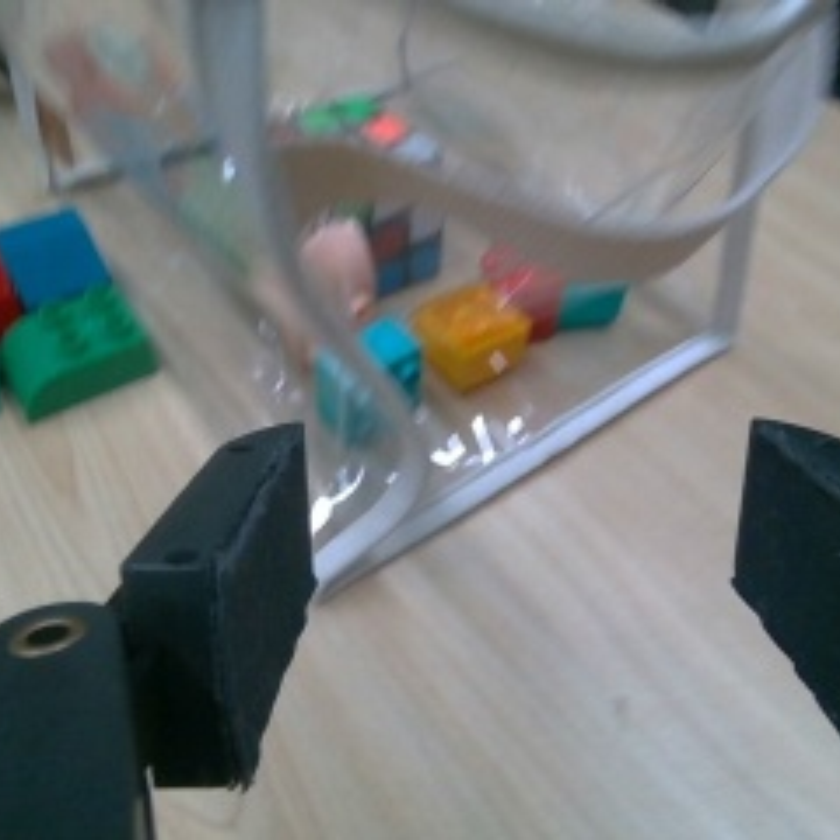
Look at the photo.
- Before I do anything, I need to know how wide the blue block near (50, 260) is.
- 2.9 cm
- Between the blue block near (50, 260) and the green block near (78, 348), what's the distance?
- 4.6 cm
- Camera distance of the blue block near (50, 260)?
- 28.0 cm
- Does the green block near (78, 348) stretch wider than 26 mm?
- yes
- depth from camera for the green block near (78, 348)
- 25.8 cm
